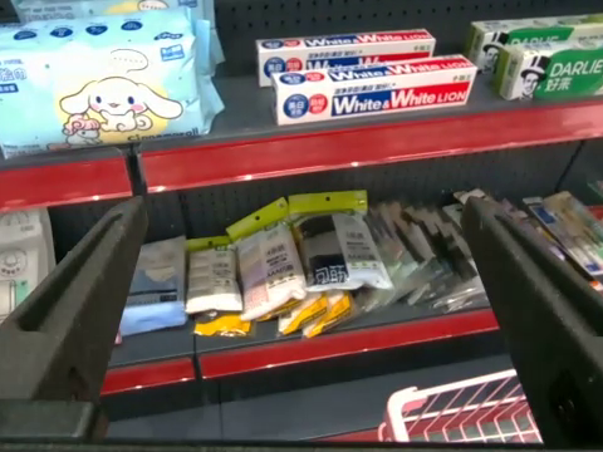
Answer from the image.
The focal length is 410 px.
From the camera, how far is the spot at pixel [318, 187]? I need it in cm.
83.6 cm.
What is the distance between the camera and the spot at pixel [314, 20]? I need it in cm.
62.2 cm.
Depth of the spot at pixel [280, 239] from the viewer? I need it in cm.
75.2 cm.
